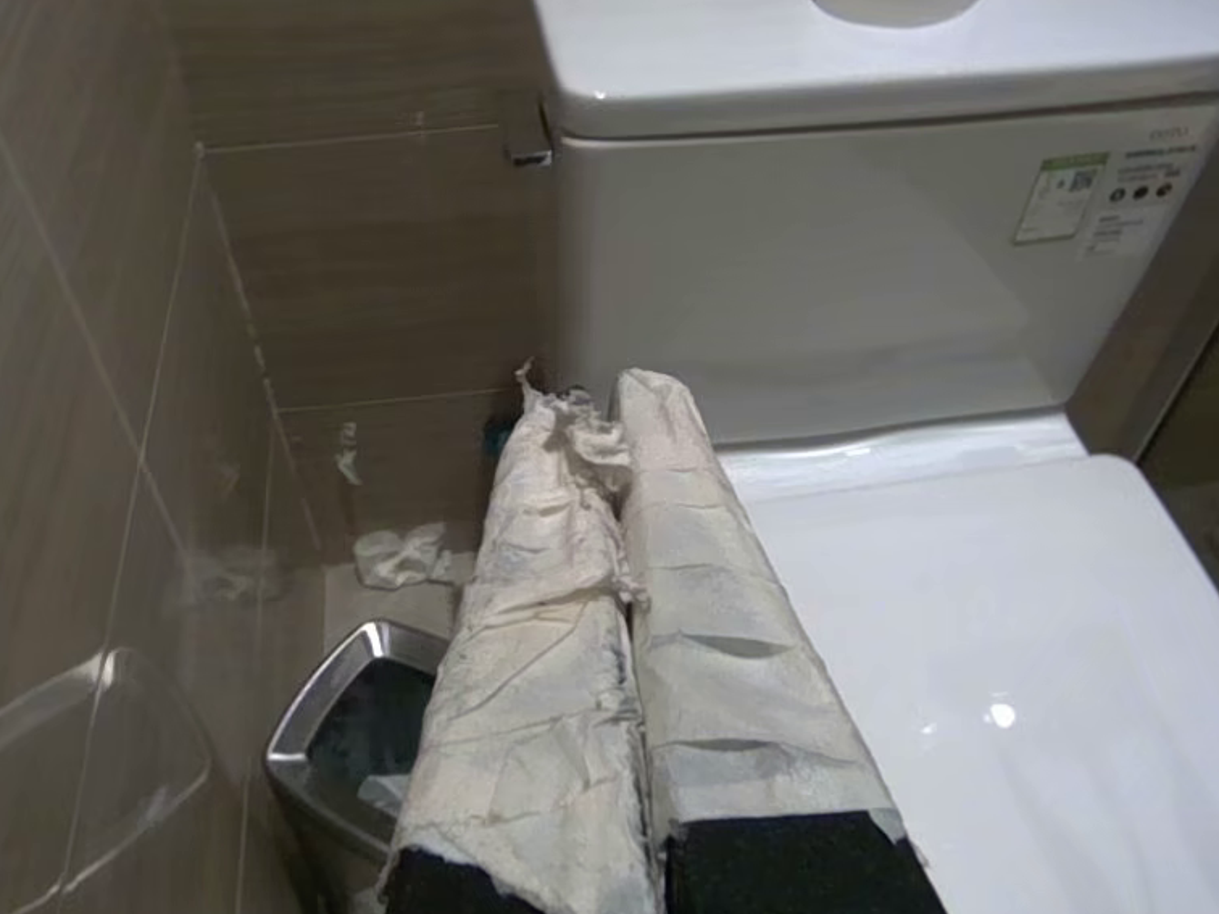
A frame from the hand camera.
The real width of the tank is roughly 411 millimeters.
The 3D distance between the tank at (866, 203) and the seat at (1124, 827) comes to 397 millimeters.
In this image, the depth of the seat is roughly 592 millimeters.
The tank appears at a camera distance of 655 millimeters.
